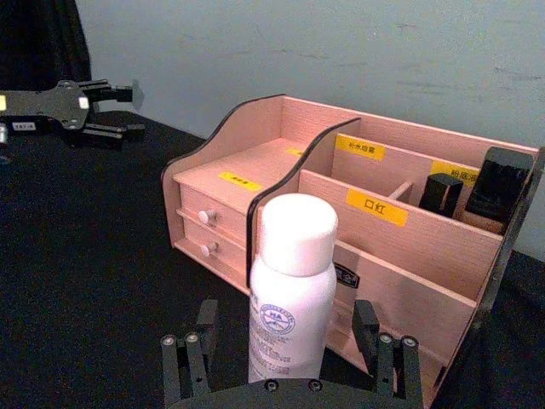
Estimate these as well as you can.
For the spot at pixel (456, 375) and the spot at pixel (413, 382), how much farther from the camera is the first? (Unit: centimetres) Format: JSON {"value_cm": 6.7}
How far is the round blue logo located at (277, 319) from where the picture was taken? (Unit: centimetres) Format: JSON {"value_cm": 16.0}
So how far is the round blue logo located at (277, 319) from the spot at pixel (456, 375)? (Unit: centimetres) Format: JSON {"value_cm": 11.1}
Camera distance of the spot at pixel (65, 39)? (Unit: centimetres) Format: JSON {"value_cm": 83.3}
Checking: how far is the spot at pixel (159, 279) from the spot at pixel (131, 290)? (Unit: centimetres) Format: JSON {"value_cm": 2.6}
Length of the straight line joining the spot at pixel (261, 188) and the spot at pixel (65, 39)? (Unit: centimetres) Format: JSON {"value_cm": 83.0}
